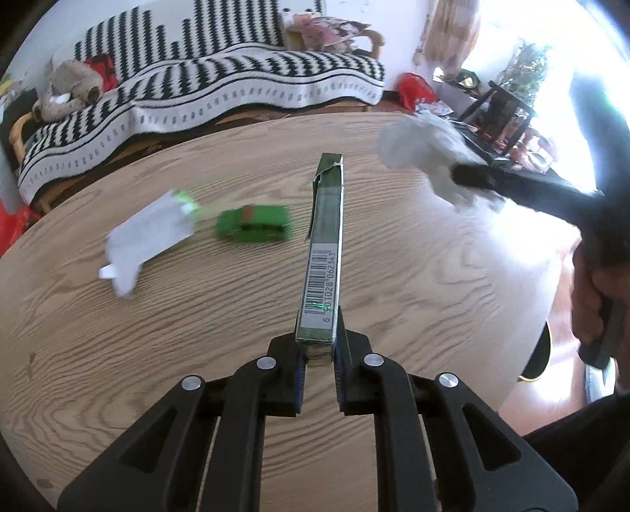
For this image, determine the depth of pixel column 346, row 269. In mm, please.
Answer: Around 228 millimetres
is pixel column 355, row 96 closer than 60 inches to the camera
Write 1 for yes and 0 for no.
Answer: 1
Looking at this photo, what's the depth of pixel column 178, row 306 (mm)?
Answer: Around 187 millimetres
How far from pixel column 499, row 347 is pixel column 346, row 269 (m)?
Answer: Around 0.192 metres
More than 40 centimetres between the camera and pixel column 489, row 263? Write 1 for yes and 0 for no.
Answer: 0
